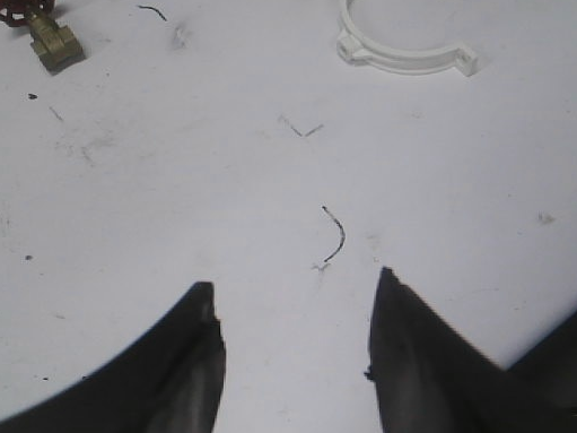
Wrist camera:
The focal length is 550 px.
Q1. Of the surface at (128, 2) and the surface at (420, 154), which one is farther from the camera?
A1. the surface at (128, 2)

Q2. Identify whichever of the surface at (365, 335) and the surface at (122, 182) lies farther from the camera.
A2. the surface at (122, 182)

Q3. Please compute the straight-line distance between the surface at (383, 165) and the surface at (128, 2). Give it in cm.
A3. 28.0 cm

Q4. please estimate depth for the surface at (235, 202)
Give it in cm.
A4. 39.5 cm

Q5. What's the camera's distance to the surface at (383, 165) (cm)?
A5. 39.9 cm

